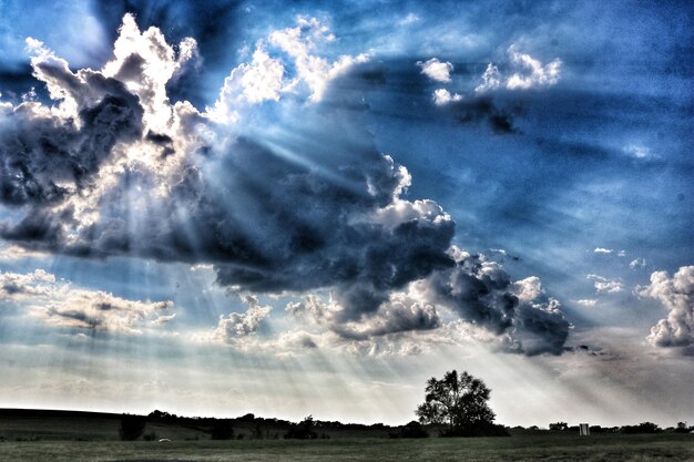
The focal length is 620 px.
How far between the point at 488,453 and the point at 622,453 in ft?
27.0

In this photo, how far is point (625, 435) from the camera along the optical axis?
65062 millimetres

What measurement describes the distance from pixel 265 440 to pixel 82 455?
36160 mm

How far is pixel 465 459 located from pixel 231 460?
46.0 ft

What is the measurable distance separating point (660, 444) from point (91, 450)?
4126cm

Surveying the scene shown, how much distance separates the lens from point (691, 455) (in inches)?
1329

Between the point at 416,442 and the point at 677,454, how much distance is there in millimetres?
34917

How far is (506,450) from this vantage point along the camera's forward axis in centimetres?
4375

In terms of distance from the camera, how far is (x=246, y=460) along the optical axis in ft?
126

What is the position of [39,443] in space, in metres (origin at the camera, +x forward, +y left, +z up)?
(56.28, 27.86, -19.27)

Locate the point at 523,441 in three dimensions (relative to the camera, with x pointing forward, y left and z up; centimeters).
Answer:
(5903, -1679, -2001)

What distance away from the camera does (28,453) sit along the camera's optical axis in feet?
135

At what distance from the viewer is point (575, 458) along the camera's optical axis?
34.2 meters

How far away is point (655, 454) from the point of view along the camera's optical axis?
3497 centimetres

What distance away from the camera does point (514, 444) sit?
5191 centimetres

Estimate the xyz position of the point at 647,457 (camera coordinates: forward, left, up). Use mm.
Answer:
(33375, -16162, -12144)

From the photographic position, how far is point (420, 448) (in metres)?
53.0

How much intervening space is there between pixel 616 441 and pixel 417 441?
23.7 m
